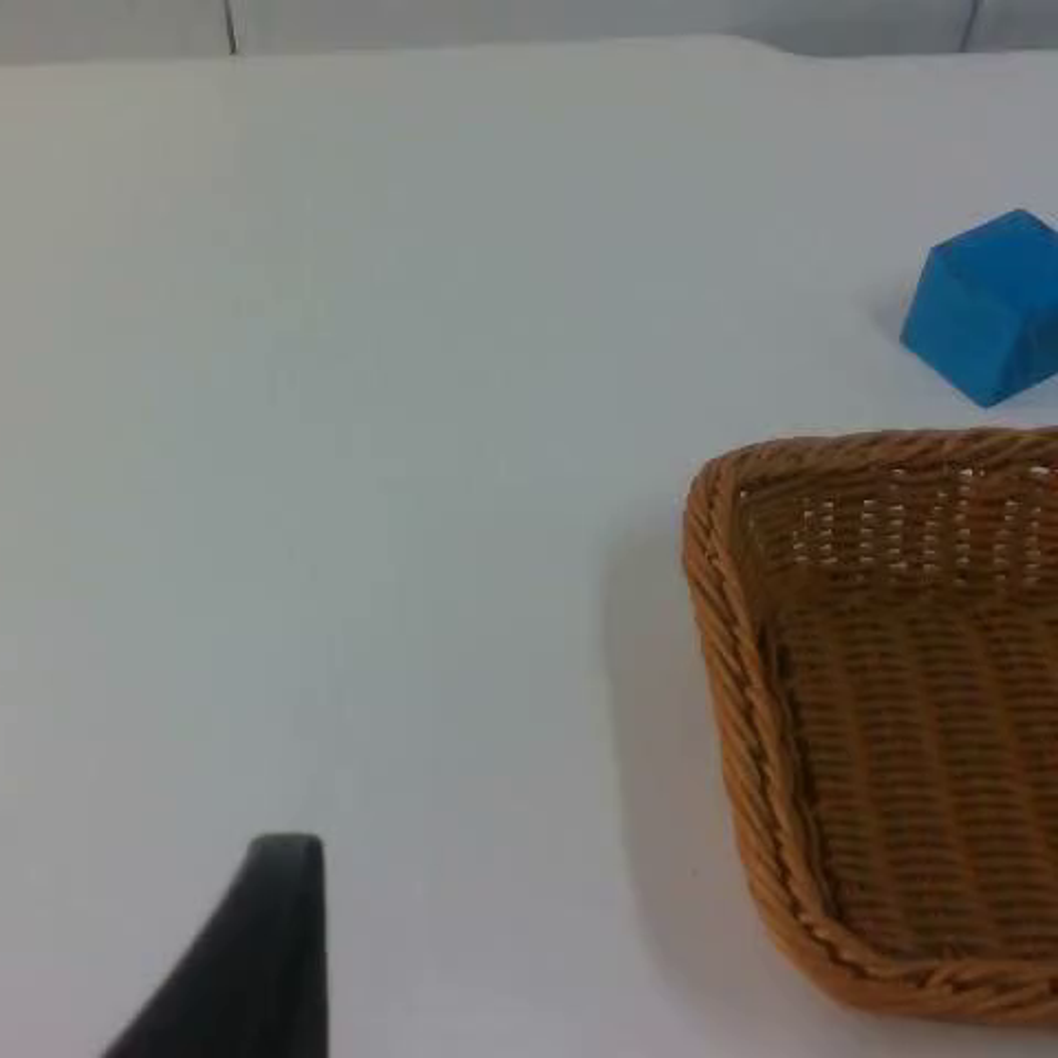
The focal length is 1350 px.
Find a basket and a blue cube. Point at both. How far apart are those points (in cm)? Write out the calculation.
Basket: pixel (728, 640), depth ≈ 40.2 cm
Blue cube: pixel (986, 305), depth ≈ 51.9 cm
Gap across the image ≈ 17.6 cm
Depth gap = 51.9 - 40.2 = 11.7 cm
Total distance = √(gap across the image² + depth gap²) = √(17.6² + 11.7²) = 21.1 cm
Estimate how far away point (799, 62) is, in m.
0.72
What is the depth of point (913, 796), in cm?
42.3
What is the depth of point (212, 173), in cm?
67.6
